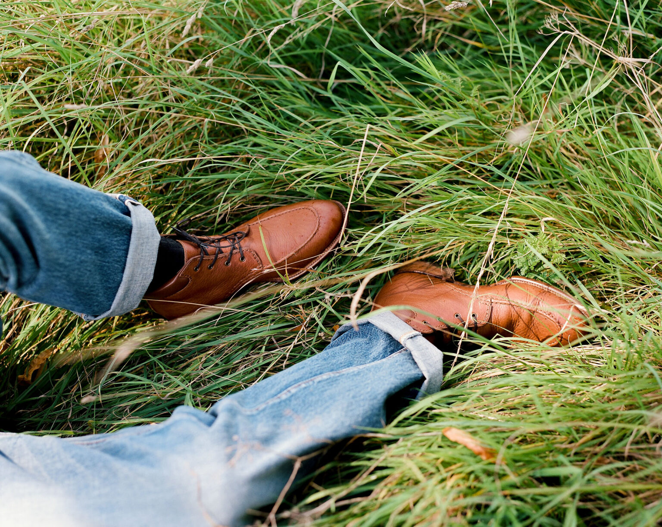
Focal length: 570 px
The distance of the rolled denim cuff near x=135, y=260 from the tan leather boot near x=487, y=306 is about 0.490m.
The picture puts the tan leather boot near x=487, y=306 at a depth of 0.823m.
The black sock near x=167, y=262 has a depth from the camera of 0.806m.
